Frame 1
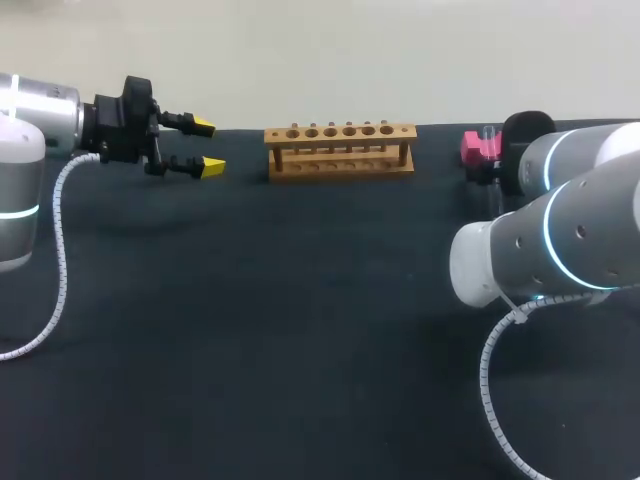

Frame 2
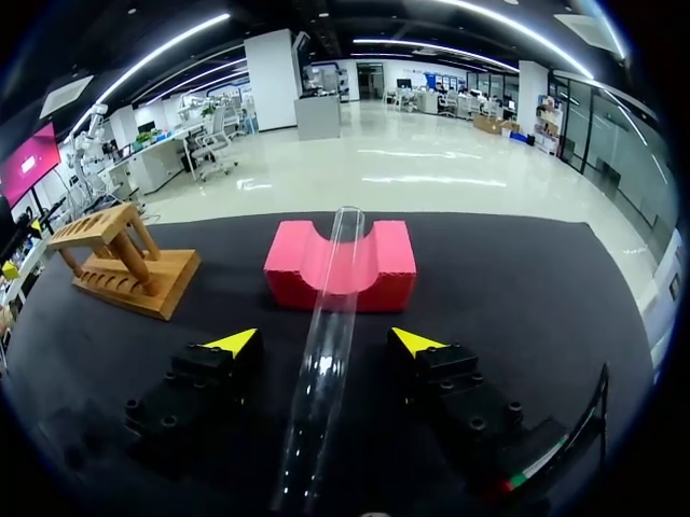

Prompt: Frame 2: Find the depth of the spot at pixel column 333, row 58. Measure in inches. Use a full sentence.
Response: The spot at pixel column 333, row 58 sits 173.3 in from the camera.

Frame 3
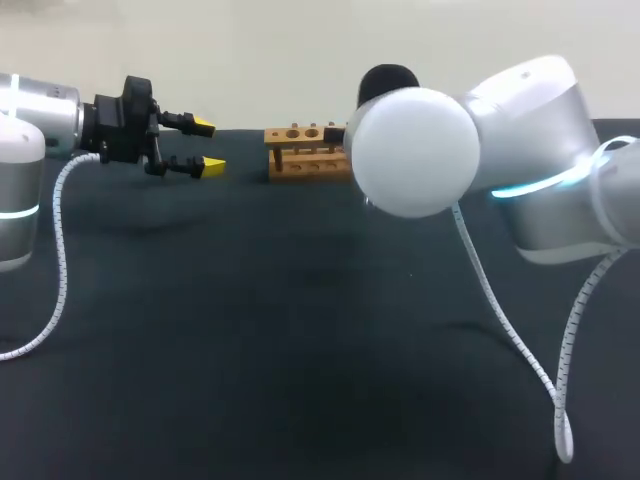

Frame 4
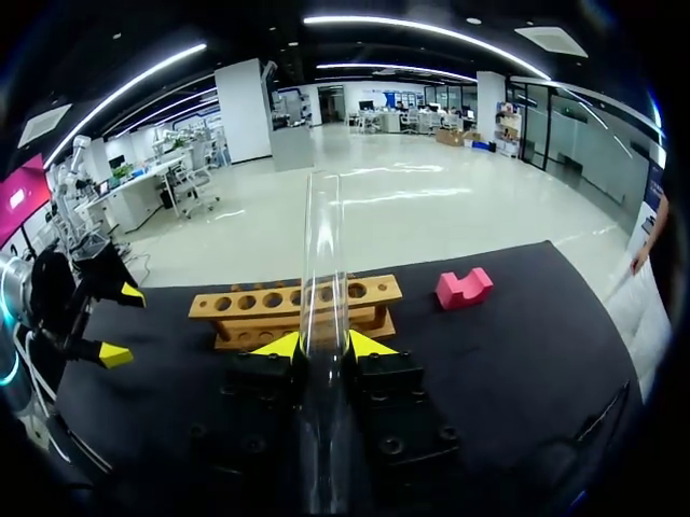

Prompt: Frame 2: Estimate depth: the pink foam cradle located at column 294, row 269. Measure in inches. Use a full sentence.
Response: The distance from the camera to the pink foam cradle located at column 294, row 269 comes out to 4.7 in.

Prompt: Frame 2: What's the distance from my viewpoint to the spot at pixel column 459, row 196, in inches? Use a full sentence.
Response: As far as I can tell, the spot at pixel column 459, row 196 is 71.6 in from the camera.

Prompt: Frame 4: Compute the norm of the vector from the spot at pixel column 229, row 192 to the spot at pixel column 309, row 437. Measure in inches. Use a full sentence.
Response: Going straight from the spot at pixel column 229, row 192 to the spot at pixel column 309, row 437 covers 138.6 in.

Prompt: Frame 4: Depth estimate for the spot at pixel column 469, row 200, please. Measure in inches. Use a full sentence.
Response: The distance from the camera to the spot at pixel column 469, row 200 is 94.3 in.

